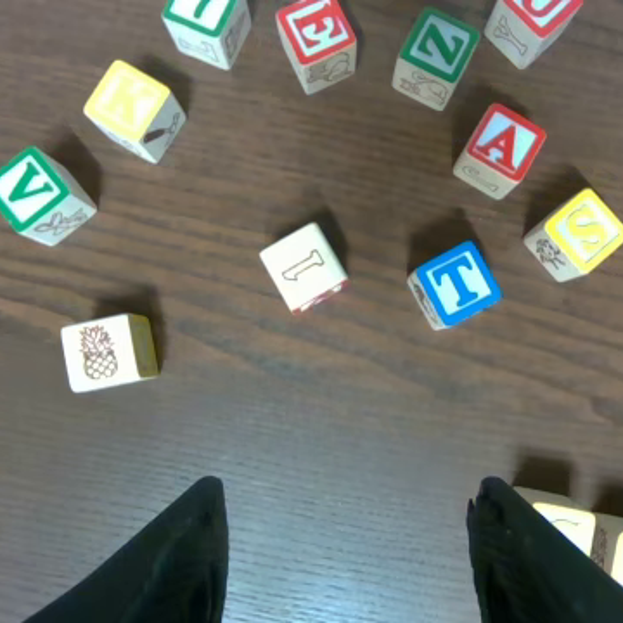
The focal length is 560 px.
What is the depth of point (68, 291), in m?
0.279
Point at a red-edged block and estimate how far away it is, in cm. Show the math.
Position in the image: (497, 158)
Opposite edges: (479, 187), (522, 116)
Size in pixels = √((522 - 479)² + (187 - 116)²) = 83 px
Real size ≈ 3.7 cm
Depth = focal length · real size / size in pixels = 560 · 3.7 / 83 = 25.0 cm
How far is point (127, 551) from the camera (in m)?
0.069
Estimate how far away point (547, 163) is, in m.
0.290
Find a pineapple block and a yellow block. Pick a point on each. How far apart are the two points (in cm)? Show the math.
Pineapple block: pixel (108, 343), depth ≈ 24.7 cm
Yellow block: pixel (127, 101), depth ≈ 25.6 cm
Difference in the image plane ≈ 11.1 cm
Depth difference = 25.6 - 24.7 = 0.9 cm
Distance = √(difference in the image plane² + depth difference²) = √(11.1² + 0.9²) = 11.1 cm
